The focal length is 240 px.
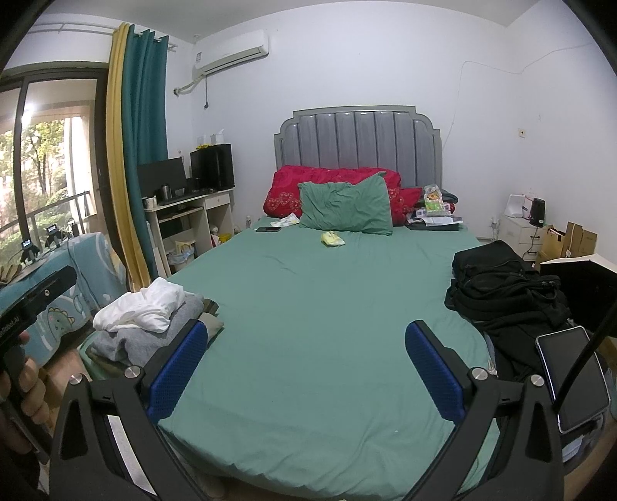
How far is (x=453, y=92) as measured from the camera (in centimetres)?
140.2

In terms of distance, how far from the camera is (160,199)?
1.660 metres

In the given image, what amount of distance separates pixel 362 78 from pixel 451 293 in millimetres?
1897

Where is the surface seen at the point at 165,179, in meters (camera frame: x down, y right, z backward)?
(-0.669, -1.250, -1.726)

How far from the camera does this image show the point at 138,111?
51.53 inches

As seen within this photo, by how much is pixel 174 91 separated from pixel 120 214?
147.0 centimetres

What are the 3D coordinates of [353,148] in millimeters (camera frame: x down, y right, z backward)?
(-904, 386, -1836)

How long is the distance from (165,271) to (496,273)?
2071mm

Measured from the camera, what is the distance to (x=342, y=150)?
1.869 metres

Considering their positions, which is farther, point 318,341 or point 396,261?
point 396,261

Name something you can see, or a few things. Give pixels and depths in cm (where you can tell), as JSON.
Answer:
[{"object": "green pillow", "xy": [347, 208], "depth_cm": 137.5}, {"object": "bed", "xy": [328, 308], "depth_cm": 68.8}, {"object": "tablet", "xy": [587, 396]}, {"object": "desk", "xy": [185, 215]}, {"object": "phone", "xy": [267, 230], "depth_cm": 151.7}]

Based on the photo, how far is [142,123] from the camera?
1417 millimetres

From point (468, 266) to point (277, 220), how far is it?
133.8cm

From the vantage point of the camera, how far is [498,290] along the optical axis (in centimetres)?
47.6

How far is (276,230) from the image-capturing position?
1.509m

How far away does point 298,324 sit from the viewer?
62.8 cm

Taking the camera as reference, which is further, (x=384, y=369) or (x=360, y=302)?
(x=360, y=302)

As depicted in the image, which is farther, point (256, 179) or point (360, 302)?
point (256, 179)
